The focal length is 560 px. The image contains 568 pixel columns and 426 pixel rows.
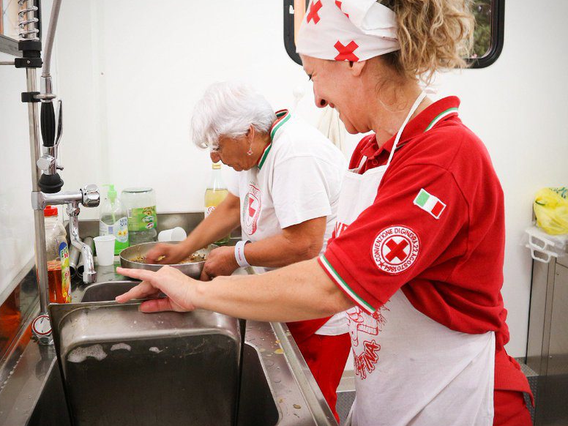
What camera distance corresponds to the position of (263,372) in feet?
4.39

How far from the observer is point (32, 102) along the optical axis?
1263mm

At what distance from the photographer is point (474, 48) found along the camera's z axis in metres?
3.28

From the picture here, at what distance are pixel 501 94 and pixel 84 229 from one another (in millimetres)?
2407

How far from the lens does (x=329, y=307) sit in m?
1.08

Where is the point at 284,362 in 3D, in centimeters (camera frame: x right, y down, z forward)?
(0, 36, 138)

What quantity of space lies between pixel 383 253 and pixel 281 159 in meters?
0.86

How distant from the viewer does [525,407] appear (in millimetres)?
1339

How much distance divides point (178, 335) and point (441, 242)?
653 millimetres

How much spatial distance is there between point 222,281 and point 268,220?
33.3 inches

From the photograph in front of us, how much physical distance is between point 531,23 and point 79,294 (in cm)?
283

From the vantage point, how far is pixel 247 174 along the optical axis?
2078mm

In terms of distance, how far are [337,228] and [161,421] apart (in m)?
0.63

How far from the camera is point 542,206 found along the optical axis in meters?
3.28

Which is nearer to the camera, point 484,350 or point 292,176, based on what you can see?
point 484,350

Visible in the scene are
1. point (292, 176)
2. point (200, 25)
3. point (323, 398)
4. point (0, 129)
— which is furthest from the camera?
point (200, 25)

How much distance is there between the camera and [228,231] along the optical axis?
2312 millimetres

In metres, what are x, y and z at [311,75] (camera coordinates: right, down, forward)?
(0.06, -0.31, 1.25)

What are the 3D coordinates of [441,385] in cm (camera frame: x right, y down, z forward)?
(33, 36, 122)

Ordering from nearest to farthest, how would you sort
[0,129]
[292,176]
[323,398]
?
1. [323,398]
2. [0,129]
3. [292,176]

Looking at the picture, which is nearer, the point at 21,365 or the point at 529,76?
the point at 21,365

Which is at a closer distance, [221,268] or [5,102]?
[5,102]

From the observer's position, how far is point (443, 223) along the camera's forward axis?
103cm
